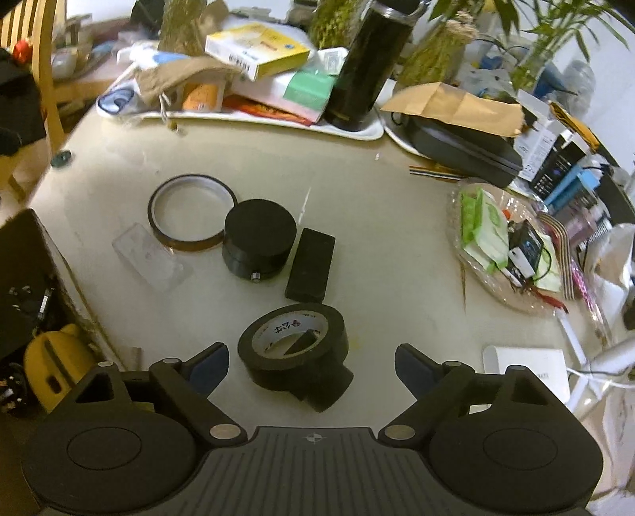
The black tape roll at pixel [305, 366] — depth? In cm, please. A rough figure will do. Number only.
17
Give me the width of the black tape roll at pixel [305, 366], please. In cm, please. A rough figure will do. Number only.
8
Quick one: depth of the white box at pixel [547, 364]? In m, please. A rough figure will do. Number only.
0.27
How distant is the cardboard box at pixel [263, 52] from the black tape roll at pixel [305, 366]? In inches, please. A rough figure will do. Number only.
14
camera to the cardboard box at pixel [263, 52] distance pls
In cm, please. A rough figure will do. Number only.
29
